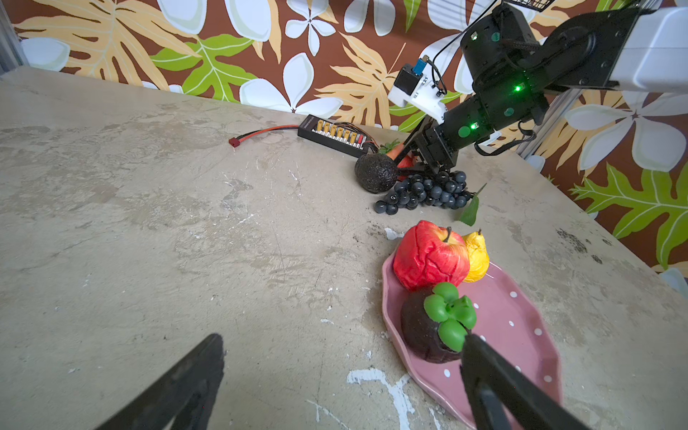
[request] how far from the red apple at pixel (431, 260) are the gripper tips right now
Reply in plain English.
[reply] I'd put it at 16.2 centimetres.
[request] lateral offset of the pink dotted fruit bowl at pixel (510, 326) from the gripper fingers? Reply in plain English.
[reply] Just about 19.3 centimetres to the right.
[request] In the direction the gripper is pointing, how far off is the avocado? Reply in plain English.
[reply] About 28.5 centimetres along the axis.
[request] The avocado: left or right of the hand? Reply in plain English.
[reply] Right, that's it.
[request] What forward distance along the tool axis separates the fingertips from the pink dotted fruit bowl? Reply in plain English.
[reply] Something like 13.0 centimetres.
